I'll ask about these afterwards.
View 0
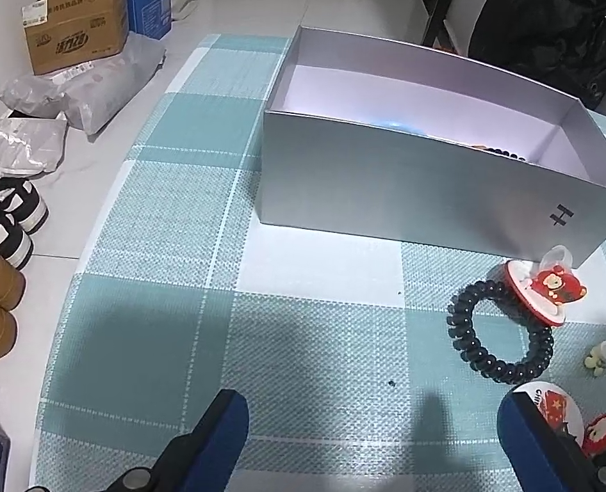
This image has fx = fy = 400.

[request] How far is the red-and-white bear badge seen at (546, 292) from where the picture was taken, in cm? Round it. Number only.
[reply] 16
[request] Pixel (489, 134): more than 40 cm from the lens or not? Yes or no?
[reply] No.
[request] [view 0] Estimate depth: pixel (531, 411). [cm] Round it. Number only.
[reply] 8
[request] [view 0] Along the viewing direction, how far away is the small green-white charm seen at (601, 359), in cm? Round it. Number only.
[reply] 15
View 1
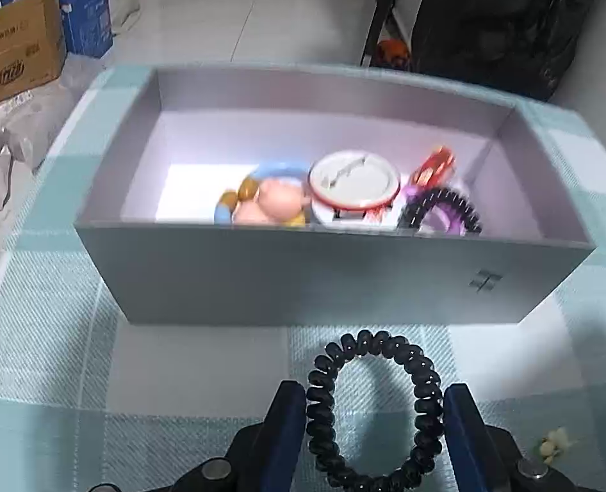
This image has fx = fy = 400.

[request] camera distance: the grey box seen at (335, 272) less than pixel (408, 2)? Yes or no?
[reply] Yes.
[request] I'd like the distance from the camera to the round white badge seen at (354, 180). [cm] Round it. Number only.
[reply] 18
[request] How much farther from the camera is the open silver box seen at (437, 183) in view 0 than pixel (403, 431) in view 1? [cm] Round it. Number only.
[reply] 2
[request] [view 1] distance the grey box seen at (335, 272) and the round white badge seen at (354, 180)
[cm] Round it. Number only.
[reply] 6
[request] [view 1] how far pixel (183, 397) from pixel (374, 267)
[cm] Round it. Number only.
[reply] 9
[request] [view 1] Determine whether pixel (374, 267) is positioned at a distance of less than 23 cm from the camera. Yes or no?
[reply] Yes.
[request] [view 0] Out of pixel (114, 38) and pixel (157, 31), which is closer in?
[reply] pixel (114, 38)
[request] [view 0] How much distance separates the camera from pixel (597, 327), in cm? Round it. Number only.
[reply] 17
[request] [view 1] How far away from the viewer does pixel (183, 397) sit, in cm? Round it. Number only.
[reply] 14
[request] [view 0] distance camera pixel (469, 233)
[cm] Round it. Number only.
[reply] 18
